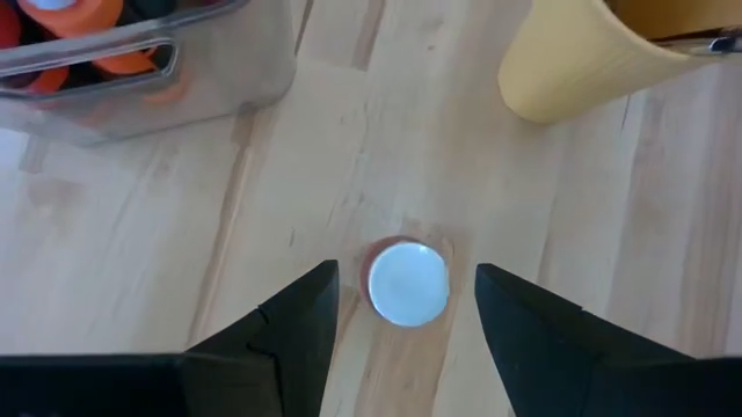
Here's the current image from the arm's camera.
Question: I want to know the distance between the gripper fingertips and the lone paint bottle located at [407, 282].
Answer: approximately 1.1 centimetres

